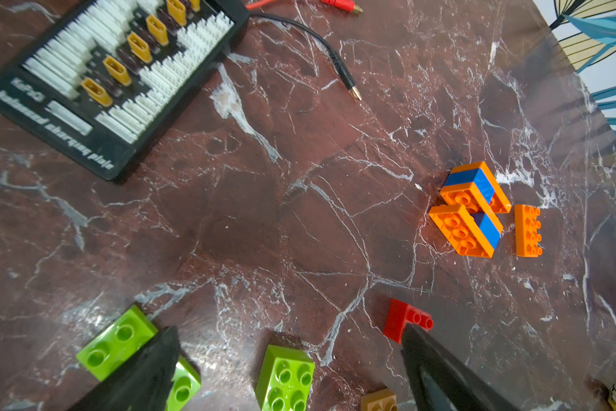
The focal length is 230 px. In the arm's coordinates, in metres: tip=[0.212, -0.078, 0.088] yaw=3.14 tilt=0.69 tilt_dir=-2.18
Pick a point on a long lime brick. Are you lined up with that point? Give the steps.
Long lime brick: pixel (117, 341)
Spot straight below the gripper: (242, 287)
Gap right in the image ≈ -0.072 m
Gap up in the image ≈ -0.017 m
Image right, in the arm's axes = (cos(yaw), sin(yaw)) = (cos(3.14), sin(3.14)) = (-1.000, 0.002)
Image up, in the arm's axes = (-sin(yaw), cos(yaw)) = (-0.002, -1.000)
Move = gap right × image right + gap up × image up = -0.072 × (-1.000, 0.002) + (-0.017) × (-0.002, -1.000) = (0.072, 0.017) m
New position = tip + move = (0.212, -0.078) + (0.072, 0.017) = (0.284, -0.061) m
Distance to move = √(0.072² + 0.017²) = 0.074 m
Lined up (within 0.02 m)? 0.074 ≥ 0.02, so no
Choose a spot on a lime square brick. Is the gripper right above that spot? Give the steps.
Lime square brick: pixel (286, 377)
Spot straight below the gripper: (242, 287)
Gap right in the image ≈ 0.024 m
Gap up in the image ≈ -0.052 m
Image right, in the arm's axes = (cos(yaw), sin(yaw)) = (cos(3.14), sin(3.14)) = (-1.000, 0.002)
Image up, in the arm's axes = (-sin(yaw), cos(yaw)) = (-0.002, -1.000)
Move = gap right × image right + gap up × image up = 0.024 × (-1.000, 0.002) + (-0.052) × (-0.002, -1.000) = (-0.024, 0.052) m
New position = tip + move = (0.212, -0.078) + (-0.024, 0.052) = (0.188, -0.026) m
Distance to move = √((-0.024)² + 0.052²) = 0.057 m
Lined up (within 0.02 m)? 0.057 ≥ 0.02, so no
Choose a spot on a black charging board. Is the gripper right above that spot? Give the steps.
Black charging board: pixel (103, 79)
Spot straight below the gripper: (242, 287)
Gap right in the image ≈ -0.083 m
Gap up in the image ≈ 0.118 m
Image right, in the arm's axes = (cos(yaw), sin(yaw)) = (cos(3.14), sin(3.14)) = (-1.000, 0.002)
Image up, in the arm's axes = (-sin(yaw), cos(yaw)) = (-0.002, -1.000)
Move = gap right × image right + gap up × image up = -0.083 × (-1.000, 0.002) + 0.118 × (-0.002, -1.000) = (0.083, -0.118) m
New position = tip + move = (0.212, -0.078) + (0.083, -0.118) = (0.295, -0.196) m
Distance to move = √(0.083² + (-0.118)²) = 0.144 m
Lined up (within 0.02 m)? 0.144 ≥ 0.02, so no
